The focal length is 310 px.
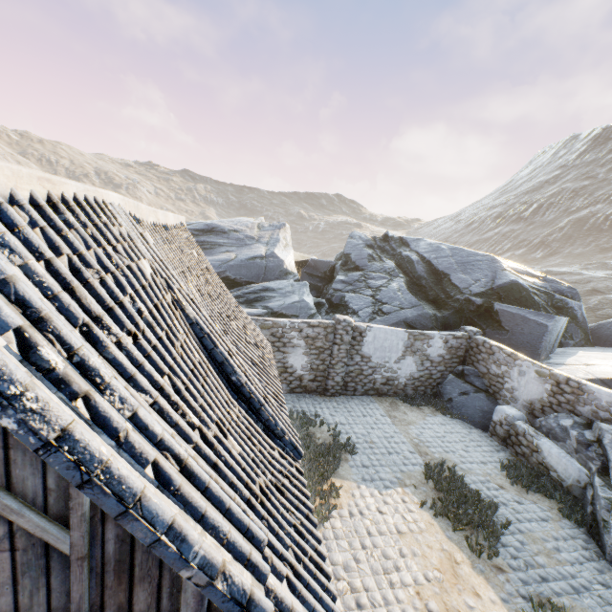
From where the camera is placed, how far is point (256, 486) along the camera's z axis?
262 centimetres

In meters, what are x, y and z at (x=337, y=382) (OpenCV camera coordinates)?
(1.24, 3.04, 12.23)

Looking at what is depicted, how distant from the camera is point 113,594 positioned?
180 centimetres

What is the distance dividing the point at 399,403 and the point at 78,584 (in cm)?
1232

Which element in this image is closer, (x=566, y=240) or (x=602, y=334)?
(x=602, y=334)

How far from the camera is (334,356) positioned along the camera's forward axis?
1194 centimetres

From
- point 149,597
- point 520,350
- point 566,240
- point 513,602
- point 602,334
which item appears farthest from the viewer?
point 566,240

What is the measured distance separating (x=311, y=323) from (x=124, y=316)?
9582 mm

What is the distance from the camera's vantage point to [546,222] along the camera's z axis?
71.9 metres

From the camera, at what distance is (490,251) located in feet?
249

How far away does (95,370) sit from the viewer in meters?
1.48

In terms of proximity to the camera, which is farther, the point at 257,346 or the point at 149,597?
the point at 257,346

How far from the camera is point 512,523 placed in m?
7.41

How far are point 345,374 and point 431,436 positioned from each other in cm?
372

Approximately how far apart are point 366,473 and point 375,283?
11.6m

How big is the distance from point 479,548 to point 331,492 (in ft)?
10.5

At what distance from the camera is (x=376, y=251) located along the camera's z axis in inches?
838

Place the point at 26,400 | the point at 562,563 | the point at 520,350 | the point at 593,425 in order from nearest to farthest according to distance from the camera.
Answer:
the point at 26,400 → the point at 562,563 → the point at 593,425 → the point at 520,350

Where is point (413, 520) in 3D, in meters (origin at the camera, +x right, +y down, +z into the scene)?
(2.49, 4.97, 7.09)

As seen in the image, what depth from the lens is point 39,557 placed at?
1.65m

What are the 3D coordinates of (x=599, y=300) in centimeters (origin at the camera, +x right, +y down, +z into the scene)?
(2665, -48, 2783)

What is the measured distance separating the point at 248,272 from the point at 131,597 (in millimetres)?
18318

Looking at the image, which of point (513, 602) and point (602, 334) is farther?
point (602, 334)
